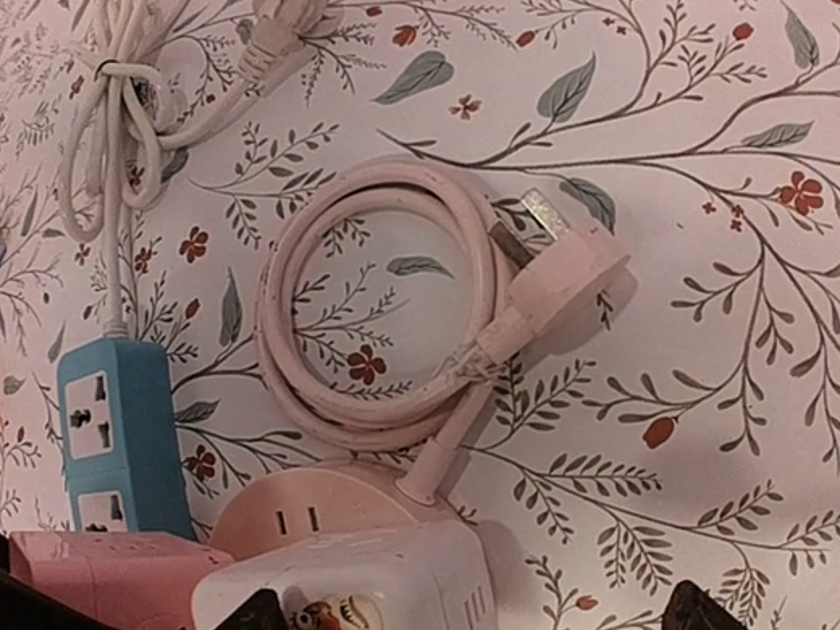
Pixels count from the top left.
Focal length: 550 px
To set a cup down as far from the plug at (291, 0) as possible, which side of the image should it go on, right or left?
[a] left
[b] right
b
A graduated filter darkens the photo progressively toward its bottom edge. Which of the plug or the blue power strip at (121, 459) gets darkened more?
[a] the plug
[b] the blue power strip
b
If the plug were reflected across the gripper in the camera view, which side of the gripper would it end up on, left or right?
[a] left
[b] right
b
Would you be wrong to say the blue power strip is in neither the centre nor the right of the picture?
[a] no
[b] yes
a
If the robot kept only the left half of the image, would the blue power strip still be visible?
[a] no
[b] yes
b
